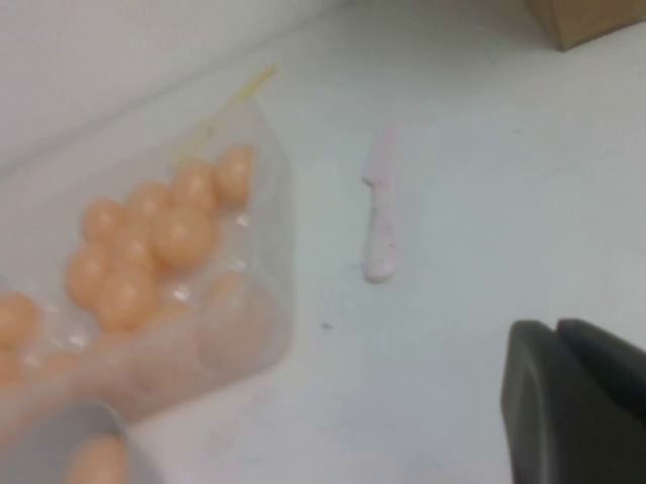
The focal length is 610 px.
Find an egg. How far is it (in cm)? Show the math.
Position in the image: (185, 234)
Edges: (160, 259), (204, 214)
Size in the image = √((204 − 160)² + (259 − 214)²) = 63 px
Physical size ≈ 4.8 cm
Distance from the camera = focal length × physical size ÷ size in the image = 610 × 4.8 ÷ 63 = 46.5 cm
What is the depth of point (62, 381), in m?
0.368
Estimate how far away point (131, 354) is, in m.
0.354
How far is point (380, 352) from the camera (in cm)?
32.1
